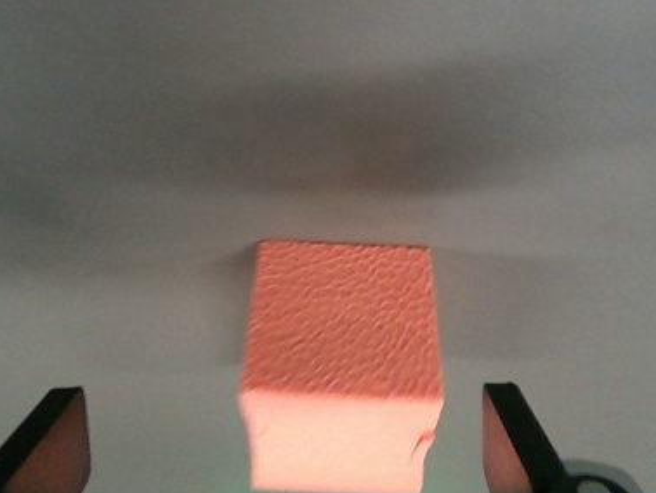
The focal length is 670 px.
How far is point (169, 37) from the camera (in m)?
0.195
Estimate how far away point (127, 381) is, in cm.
31.6
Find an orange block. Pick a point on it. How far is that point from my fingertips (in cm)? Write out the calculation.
Where the fingertips would meet: pixel (286, 396), depth ≈ 16.4 cm
Orange block: pixel (344, 396), depth ≈ 20.7 cm
Ahead = object depth - fingertip depth = 20.7 - 16.4 = 4.3 cm
Right of the fingertips ≈ 1.5 cm
Down from the fingertips ≈ 1.6 cm
Total distance = √(ahead² + right² + down²) = √(4.3² + 1.5² + 1.6²) = 4.8 cm
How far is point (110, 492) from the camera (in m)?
0.395
